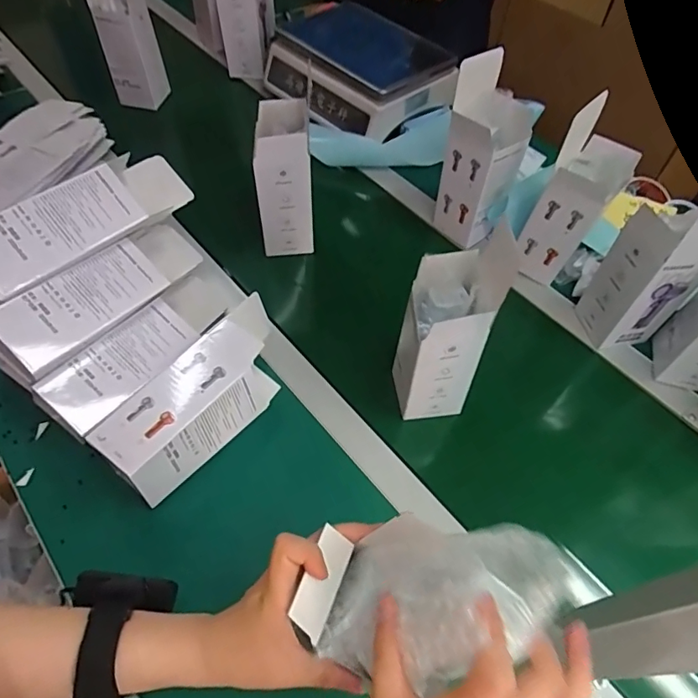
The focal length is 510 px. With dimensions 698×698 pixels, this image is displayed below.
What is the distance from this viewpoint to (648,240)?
0.553m

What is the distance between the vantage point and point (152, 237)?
622 millimetres

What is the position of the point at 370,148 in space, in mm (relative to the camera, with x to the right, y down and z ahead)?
(36, -339, 854)

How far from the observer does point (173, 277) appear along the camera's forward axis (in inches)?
24.64

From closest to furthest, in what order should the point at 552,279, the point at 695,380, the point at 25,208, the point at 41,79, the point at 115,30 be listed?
1. the point at 25,208
2. the point at 695,380
3. the point at 552,279
4. the point at 115,30
5. the point at 41,79

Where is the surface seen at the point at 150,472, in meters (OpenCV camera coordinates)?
(-0.191, 0.119, 0.488)

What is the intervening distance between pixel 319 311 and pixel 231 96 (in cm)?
47.2

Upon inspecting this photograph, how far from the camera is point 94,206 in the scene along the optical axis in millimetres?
512

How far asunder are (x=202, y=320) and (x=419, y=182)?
0.428m

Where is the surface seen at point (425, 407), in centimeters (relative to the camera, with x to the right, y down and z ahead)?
(8.8, 6.7, 58.1)

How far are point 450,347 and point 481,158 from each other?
300mm

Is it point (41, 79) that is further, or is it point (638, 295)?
point (41, 79)

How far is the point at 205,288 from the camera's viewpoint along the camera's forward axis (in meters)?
0.682

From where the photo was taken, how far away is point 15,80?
92.8cm

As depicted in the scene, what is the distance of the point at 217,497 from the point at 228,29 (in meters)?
0.877

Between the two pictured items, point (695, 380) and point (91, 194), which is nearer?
point (91, 194)

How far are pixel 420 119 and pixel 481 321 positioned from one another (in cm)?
56.3

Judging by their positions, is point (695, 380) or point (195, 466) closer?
point (195, 466)

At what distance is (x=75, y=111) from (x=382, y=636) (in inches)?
36.81

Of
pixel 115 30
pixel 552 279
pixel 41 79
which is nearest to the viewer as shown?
pixel 552 279

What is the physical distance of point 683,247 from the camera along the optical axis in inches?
20.36

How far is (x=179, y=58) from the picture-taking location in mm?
1033

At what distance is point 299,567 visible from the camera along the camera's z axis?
0.314 metres
